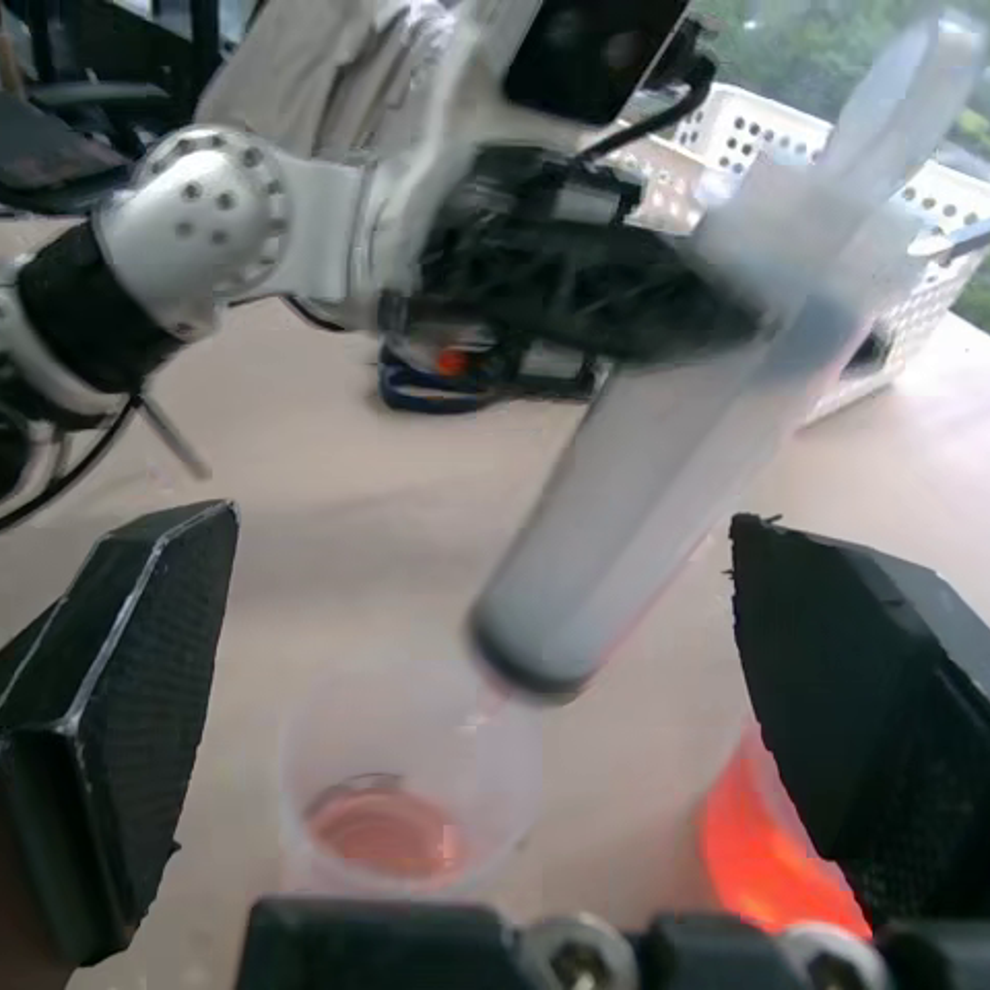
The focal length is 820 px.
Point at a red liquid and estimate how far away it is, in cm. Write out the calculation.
Location: (372, 823)
Opposite edges: (319, 800), (462, 853)
Size in the image = √((462 - 319)² + (853 - 800)²) = 153 px
Real size ≈ 5.2 cm
Distance = focal length × real size / size in the image = 820 × 5.2 / 153 = 27.9 cm
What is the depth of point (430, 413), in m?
0.47
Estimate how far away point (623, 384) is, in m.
0.19
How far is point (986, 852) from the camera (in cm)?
6.2
